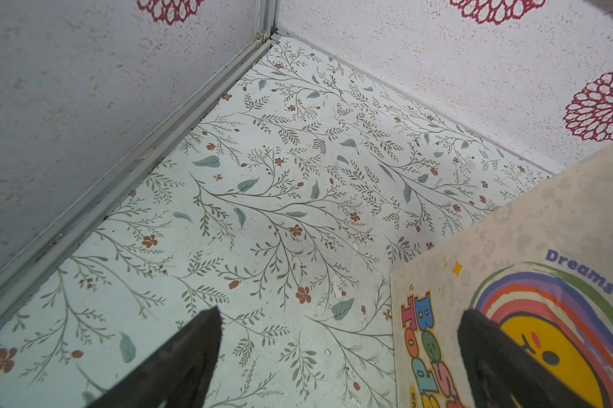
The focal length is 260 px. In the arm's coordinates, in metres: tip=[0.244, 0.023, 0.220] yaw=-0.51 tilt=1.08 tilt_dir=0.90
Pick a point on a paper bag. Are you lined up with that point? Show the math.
Paper bag: at (573, 266)
Where the gripper would land if lowered vertically: (275, 350)
Gap right in the picture ≈ 0.132 m
Gap up in the picture ≈ 0.028 m
Picture right, in the arm's axes = (cos(yaw), sin(yaw)) = (cos(-0.51), sin(-0.51)) = (0.873, -0.488)
Picture up, in the arm's axes = (-sin(yaw), cos(yaw)) = (0.488, 0.873)
Move = gap right * picture right + gap up * picture up = 0.132 * (0.873, -0.488) + 0.028 * (0.488, 0.873) = (0.129, -0.040) m
Goal = tip + move = (0.244, 0.023) + (0.129, -0.040) = (0.373, -0.017) m
Distance to move = sqrt(0.129^2 + (-0.040)^2) = 0.135 m
Lined up (within 0.02 m)? 0.135 >= 0.02, so no
